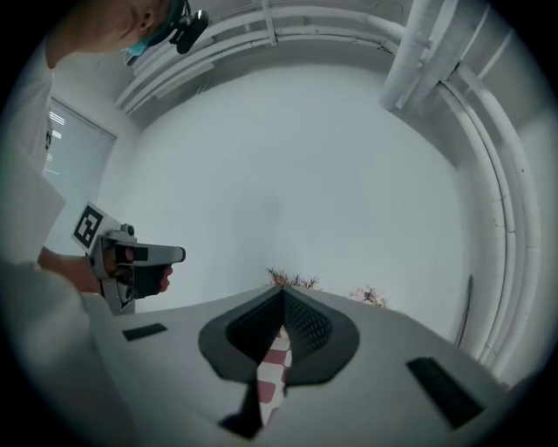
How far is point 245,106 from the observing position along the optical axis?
0.747 m

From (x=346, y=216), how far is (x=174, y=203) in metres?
1.018

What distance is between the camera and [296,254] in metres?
0.573

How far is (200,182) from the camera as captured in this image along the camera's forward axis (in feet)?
2.338

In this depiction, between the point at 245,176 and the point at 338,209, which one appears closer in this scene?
the point at 338,209

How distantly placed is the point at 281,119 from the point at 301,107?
15.9cm

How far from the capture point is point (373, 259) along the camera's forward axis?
515 mm

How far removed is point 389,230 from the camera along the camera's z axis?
519mm

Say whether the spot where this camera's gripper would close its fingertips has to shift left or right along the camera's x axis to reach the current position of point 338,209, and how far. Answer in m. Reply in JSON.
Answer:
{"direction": "right", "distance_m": 0.265}

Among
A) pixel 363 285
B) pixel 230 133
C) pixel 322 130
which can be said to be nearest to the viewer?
pixel 363 285

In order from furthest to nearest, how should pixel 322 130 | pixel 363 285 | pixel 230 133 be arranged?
pixel 230 133, pixel 322 130, pixel 363 285

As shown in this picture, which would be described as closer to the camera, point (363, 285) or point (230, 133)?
point (363, 285)

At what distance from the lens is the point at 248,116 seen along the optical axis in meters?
0.726

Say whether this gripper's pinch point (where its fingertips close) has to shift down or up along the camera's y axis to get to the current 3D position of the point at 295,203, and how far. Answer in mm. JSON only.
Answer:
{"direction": "up", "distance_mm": 139}

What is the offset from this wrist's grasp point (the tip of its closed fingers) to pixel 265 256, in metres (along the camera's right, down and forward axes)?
(-0.068, 0.103, 0.488)

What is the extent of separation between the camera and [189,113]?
0.864 meters

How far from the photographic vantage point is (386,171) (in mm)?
551

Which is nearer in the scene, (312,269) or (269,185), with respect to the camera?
(312,269)

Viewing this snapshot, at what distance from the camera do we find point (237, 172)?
0.676 m

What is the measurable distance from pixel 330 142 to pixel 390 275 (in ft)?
2.380

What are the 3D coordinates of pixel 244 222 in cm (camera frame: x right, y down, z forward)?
(-18.3, -0.1, 63.3)

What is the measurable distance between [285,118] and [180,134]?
890mm

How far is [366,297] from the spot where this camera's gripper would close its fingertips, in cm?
47.0

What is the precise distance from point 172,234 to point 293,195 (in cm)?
79.1

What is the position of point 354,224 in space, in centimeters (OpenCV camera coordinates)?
(32.6, 1.1, 55.0)

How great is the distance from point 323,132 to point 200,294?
3.728 feet

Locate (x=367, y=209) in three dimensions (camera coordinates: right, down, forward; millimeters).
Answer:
(397, -61, 549)
